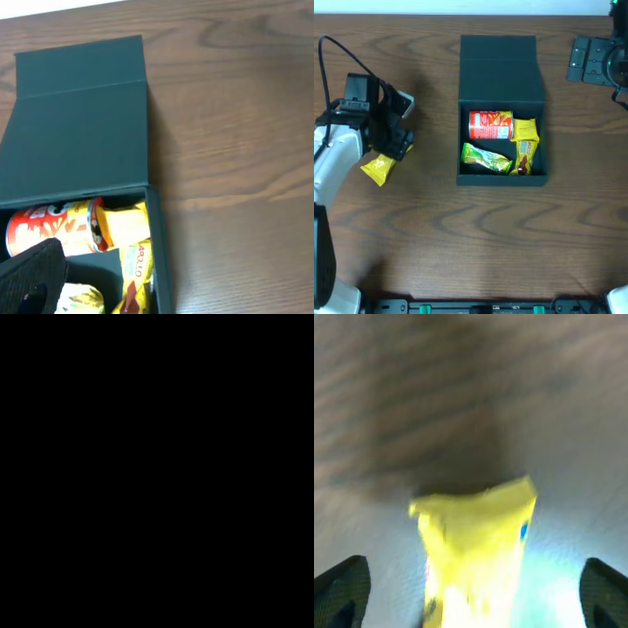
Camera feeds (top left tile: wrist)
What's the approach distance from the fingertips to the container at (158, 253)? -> 19.1cm
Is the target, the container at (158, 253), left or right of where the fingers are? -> left
